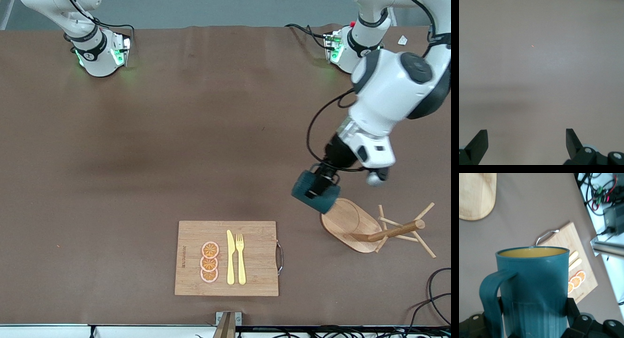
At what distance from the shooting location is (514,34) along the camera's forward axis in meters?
0.587

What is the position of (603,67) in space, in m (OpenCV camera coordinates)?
(0.285, -0.070, 0.622)

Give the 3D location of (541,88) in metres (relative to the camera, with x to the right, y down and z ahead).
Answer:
(0.000, 0.026, 0.612)

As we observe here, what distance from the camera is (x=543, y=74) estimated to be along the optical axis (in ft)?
1.995

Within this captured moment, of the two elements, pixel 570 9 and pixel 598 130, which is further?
pixel 598 130

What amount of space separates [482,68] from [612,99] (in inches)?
24.40

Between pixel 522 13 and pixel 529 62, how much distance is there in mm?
218

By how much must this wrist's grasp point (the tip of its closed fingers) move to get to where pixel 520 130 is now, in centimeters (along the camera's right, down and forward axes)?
(-8.0, 16.7, 45.8)

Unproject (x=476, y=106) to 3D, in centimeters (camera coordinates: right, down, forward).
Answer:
(-29.8, 11.2, 60.0)

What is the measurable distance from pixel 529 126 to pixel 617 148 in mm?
446

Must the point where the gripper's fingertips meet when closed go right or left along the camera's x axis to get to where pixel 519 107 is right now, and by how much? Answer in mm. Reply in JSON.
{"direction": "left", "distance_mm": 84}

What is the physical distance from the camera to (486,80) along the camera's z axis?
59.5 centimetres

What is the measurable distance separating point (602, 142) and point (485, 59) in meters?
0.677

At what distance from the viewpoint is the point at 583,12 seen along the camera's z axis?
1.961 feet

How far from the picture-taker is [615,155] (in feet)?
0.321

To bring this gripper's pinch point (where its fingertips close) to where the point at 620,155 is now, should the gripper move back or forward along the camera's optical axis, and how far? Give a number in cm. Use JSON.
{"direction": "back", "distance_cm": 6.6}

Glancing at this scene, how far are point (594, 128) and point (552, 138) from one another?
208 mm

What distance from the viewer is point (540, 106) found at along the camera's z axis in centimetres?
61.8

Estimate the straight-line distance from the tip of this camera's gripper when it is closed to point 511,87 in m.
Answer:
0.458

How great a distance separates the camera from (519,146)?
2.053 feet

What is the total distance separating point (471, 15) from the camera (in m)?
0.569

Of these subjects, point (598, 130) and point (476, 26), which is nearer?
point (476, 26)

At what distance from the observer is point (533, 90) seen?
0.611 m

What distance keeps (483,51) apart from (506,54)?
0.104m
